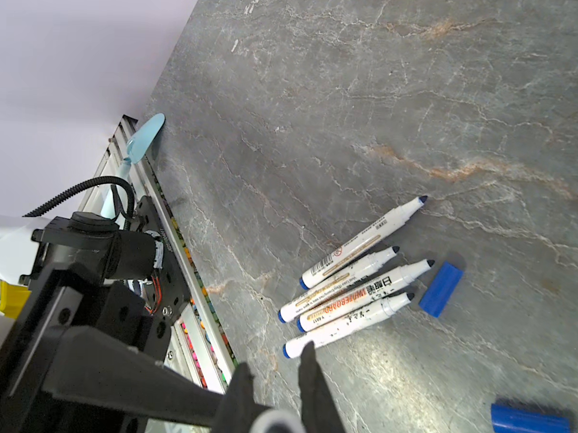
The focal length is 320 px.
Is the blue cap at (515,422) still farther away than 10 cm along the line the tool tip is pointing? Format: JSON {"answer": false}
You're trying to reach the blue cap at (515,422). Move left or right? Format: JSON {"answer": "right"}
